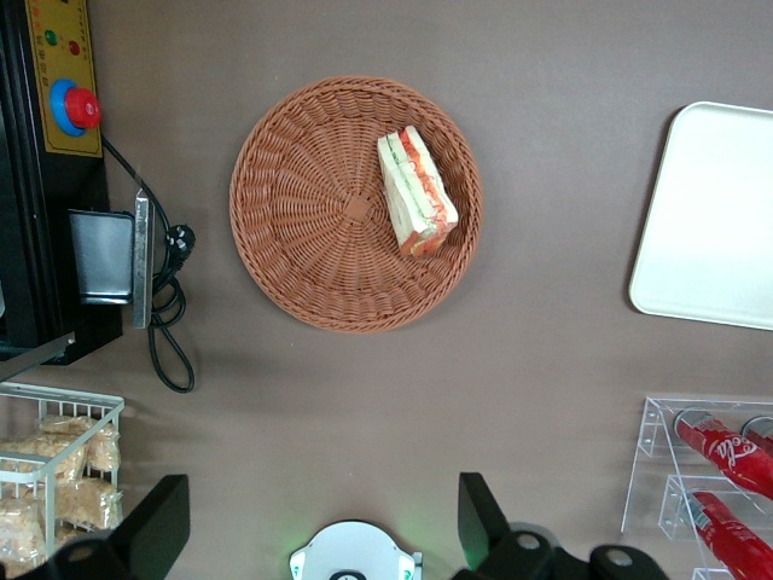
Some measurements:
Query: When you look at this picture and think about how far things are from the camera, which would you say is nearer, the sandwich at (x=417, y=191) or the beige tray at (x=713, y=218)?
(A) the beige tray (B) the sandwich
Result: (B)
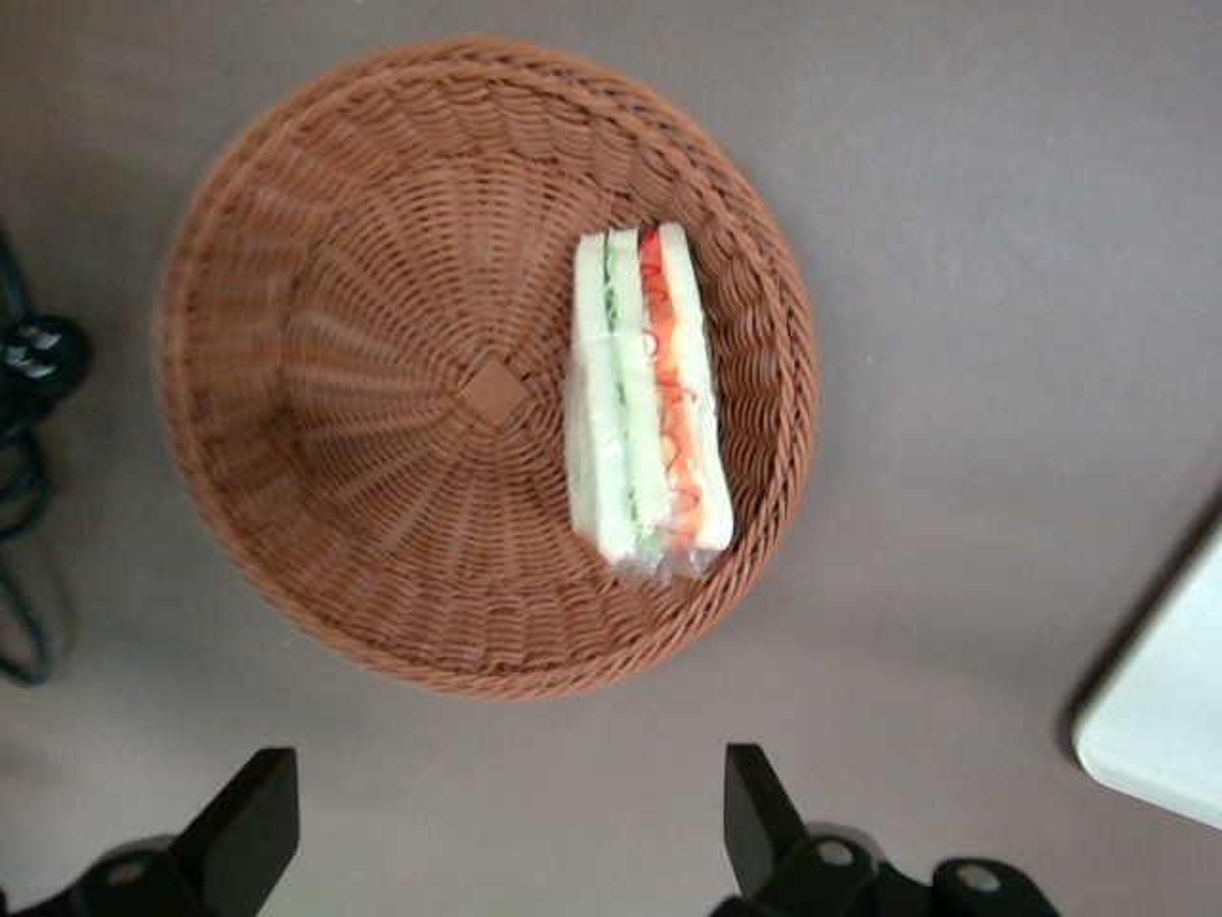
Query: When you look at this picture and think about how far things are from the camera, which would you say is nearer, the sandwich at (x=646, y=396) or the basket at (x=363, y=404)?
(A) the sandwich (B) the basket
Result: (A)
